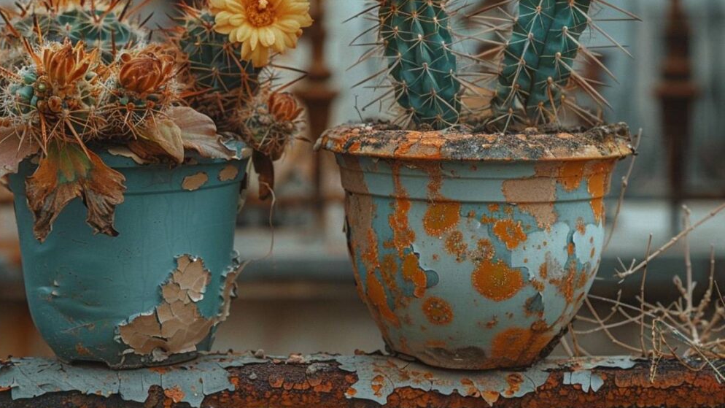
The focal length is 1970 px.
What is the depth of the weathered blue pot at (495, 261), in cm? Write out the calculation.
Opposite edges: (316, 147), (633, 147)
Physical size ≈ 14.2 cm
Size in the image = 633 - 316 = 317 px
Distance = focal length · physical size / size in the image = 1970 · 14.2 / 317 = 88.2 cm
